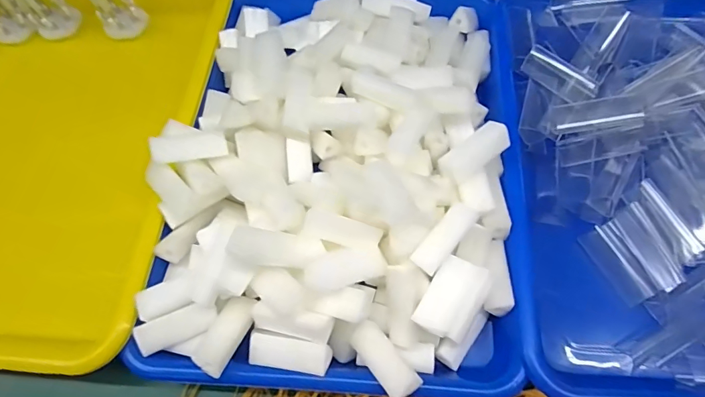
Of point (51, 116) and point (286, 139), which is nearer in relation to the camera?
point (286, 139)

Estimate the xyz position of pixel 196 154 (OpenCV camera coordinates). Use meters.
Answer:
(-0.104, -0.029, 0.304)

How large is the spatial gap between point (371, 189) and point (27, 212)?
0.410 m

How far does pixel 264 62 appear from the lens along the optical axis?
30.7 centimetres

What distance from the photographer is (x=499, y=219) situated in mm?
281

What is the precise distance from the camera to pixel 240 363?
0.850ft

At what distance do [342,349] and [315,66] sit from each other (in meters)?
0.190

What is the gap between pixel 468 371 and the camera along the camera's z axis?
266 millimetres

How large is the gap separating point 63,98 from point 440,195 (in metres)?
0.421

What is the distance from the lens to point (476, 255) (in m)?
0.275

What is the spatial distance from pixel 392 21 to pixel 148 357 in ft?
0.964

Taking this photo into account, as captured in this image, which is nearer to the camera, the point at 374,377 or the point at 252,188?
the point at 374,377

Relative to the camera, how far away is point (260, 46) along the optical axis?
12.41 inches

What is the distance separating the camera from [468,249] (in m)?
0.277

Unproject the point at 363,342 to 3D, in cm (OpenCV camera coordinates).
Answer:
(0.7, 8.5, 26.2)

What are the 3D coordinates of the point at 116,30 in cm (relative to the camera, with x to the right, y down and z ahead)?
(-20.8, -14.9, 40.8)

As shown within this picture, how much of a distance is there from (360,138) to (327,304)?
10.7cm

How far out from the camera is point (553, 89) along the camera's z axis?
1.051ft

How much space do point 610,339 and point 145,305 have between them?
0.947 feet

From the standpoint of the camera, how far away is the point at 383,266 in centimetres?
26.5

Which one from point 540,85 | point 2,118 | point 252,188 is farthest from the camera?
point 2,118

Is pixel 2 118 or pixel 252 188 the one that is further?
pixel 2 118

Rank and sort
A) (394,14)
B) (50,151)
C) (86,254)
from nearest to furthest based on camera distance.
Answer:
1. (394,14)
2. (50,151)
3. (86,254)
